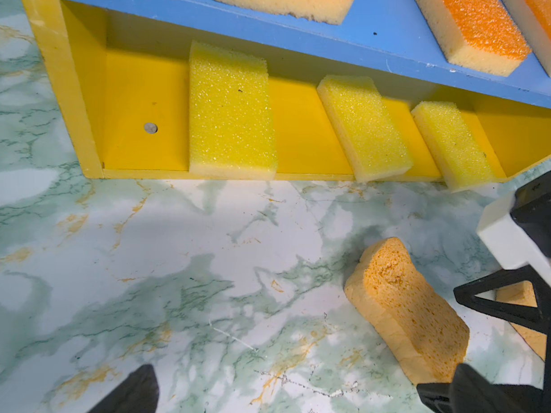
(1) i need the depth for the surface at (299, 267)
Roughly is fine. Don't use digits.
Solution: Twenty-six centimetres.
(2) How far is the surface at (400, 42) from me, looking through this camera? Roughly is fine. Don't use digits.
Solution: Eighteen centimetres.
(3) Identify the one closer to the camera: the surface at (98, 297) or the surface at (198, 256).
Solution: The surface at (98, 297).
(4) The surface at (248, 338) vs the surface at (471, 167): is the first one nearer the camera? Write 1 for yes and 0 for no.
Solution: 1
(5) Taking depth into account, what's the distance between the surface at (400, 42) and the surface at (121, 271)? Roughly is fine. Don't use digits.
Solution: Twenty-three centimetres.
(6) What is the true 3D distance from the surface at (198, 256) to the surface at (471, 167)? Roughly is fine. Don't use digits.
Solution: Thirty-three centimetres.
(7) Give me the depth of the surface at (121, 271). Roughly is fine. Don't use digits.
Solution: Twenty-one centimetres.
